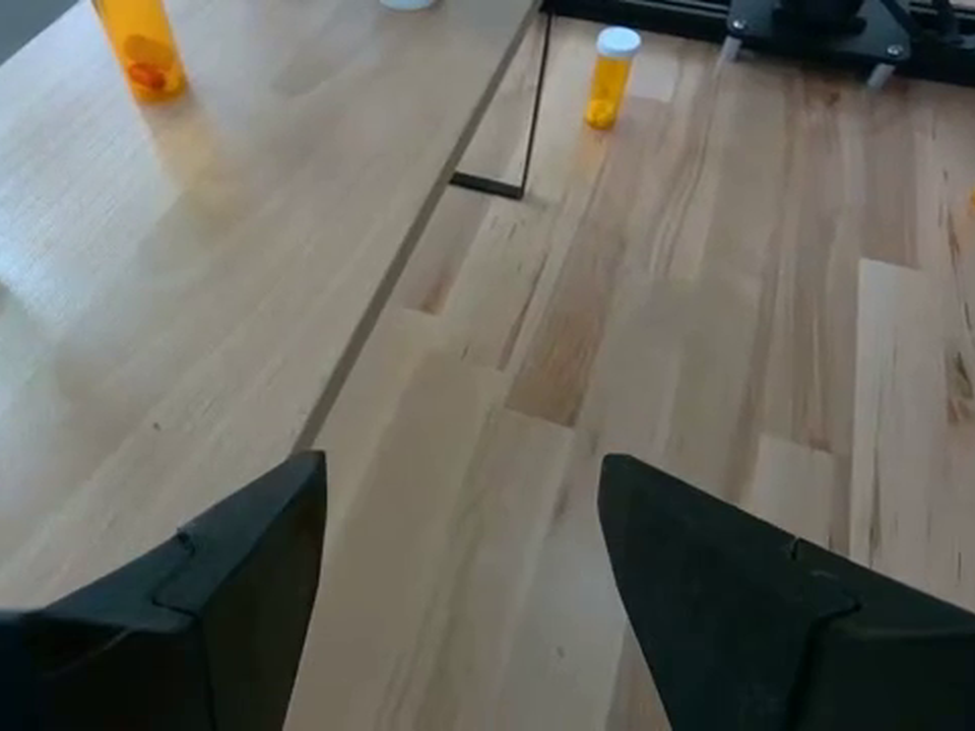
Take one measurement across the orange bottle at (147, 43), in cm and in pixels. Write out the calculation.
Physical size: about 2.1 cm
Opposite edges: (116, 54), (170, 36)
Size in pixels = sqrt((170 - 116)^2 + (54 - 36)^2) = 57 px
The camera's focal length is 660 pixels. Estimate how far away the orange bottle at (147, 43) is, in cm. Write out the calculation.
Depth = focal length * physical size / size in pixels = 660 * 2.1 / 57 = 24.3 cm
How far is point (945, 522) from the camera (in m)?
0.30
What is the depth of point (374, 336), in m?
0.37
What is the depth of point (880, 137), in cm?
44.8
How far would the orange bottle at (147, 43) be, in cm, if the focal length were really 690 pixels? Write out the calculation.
Depth = focal length * physical size / size in pixels = 690 * 2.1 / 57 = 25.4 cm
